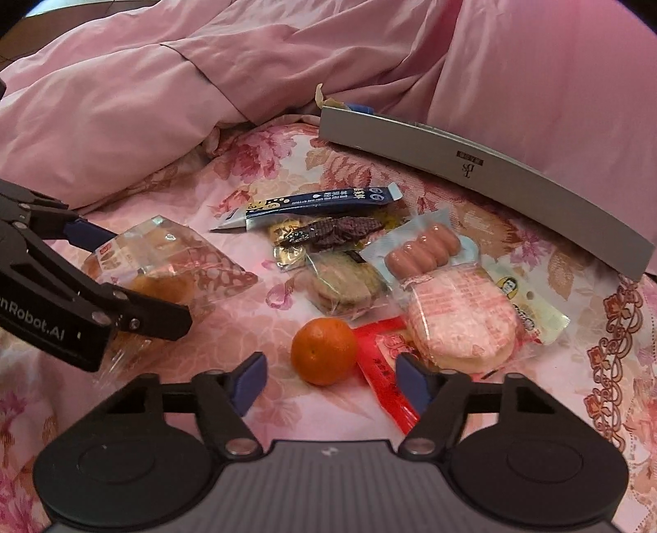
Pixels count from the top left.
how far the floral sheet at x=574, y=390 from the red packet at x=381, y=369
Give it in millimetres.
My estimate is 153 millimetres.
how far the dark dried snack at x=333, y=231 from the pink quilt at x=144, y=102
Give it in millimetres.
My estimate is 249 millimetres.
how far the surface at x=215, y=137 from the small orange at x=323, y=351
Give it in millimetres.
My estimate is 335 millimetres.
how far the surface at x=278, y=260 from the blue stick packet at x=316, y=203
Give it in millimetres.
My estimate is 61 millimetres.
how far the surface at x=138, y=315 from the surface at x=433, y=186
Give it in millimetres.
My estimate is 249 millimetres.
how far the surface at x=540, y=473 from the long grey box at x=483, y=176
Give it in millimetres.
My estimate is 227 millimetres.
